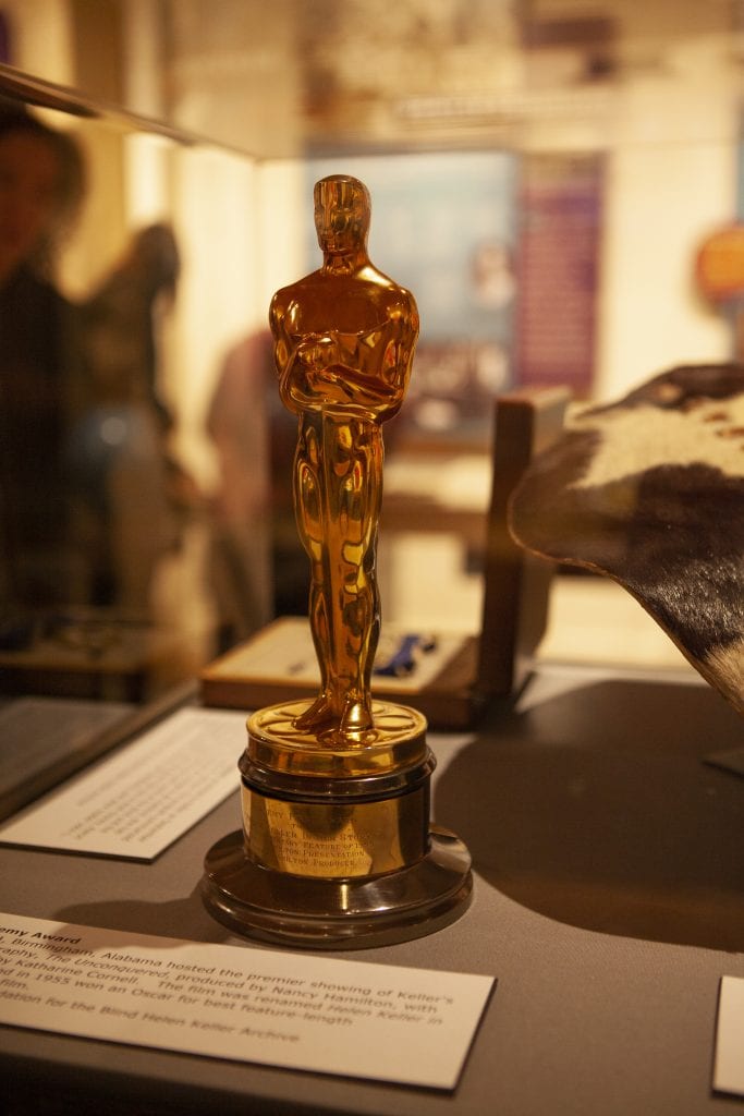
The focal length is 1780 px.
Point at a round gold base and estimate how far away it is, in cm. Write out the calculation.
Pixel: (338, 897)
Endpoints: (204, 899), (470, 895)
Apparent span = √((470 − 204)² + (899 − 895)²) = 266 px
Real span ≈ 12.3 cm
Distance from the camera = focal length × real span ÷ apparent span = 1780 × 12.3 ÷ 266 = 82.3 cm
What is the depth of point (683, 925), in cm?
82.9
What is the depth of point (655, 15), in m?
1.086
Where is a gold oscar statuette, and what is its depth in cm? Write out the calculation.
Pixel: (341, 738)
Endpoints: (336, 944), (346, 180)
Apparent span = √((346 − 336)² + (944 − 180)²) = 764 px
Real span ≈ 35.4 cm
Distance from the camera = focal length × real span ÷ apparent span = 1780 × 35.4 ÷ 764 = 82.5 cm
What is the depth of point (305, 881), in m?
0.825
